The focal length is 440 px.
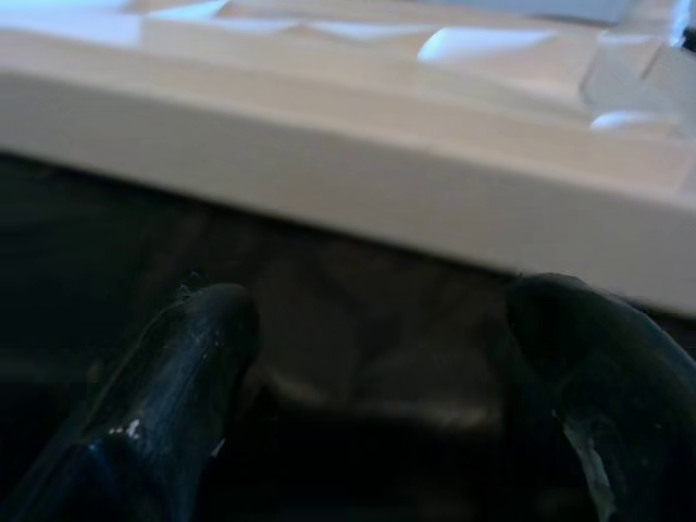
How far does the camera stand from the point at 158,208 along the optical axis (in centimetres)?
13.4

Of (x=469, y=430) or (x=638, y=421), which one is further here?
(x=469, y=430)

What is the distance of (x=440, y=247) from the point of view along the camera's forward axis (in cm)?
12.0

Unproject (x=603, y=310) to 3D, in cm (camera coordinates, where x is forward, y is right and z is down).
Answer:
(7.2, 4.2, 0.9)

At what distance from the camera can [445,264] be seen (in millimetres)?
121

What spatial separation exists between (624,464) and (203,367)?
64mm

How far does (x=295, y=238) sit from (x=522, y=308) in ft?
0.214

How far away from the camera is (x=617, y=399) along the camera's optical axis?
0.066 m

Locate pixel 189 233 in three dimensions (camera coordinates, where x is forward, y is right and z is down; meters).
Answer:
(0.127, -0.046, -0.006)

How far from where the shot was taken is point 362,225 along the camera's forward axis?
0.124 meters

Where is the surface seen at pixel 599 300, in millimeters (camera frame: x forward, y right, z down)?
(74, 42, 8)

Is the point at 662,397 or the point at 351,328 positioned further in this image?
the point at 351,328

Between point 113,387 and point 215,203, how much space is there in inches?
3.19

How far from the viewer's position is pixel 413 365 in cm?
11.1

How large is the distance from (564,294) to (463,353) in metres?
0.038

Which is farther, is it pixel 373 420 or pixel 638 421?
pixel 373 420

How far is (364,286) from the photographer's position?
120mm

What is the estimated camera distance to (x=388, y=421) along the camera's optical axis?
10.0 centimetres

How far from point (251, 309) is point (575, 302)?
6.2 centimetres

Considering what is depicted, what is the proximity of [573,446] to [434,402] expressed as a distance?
3.2 cm

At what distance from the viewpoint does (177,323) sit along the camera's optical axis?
70mm
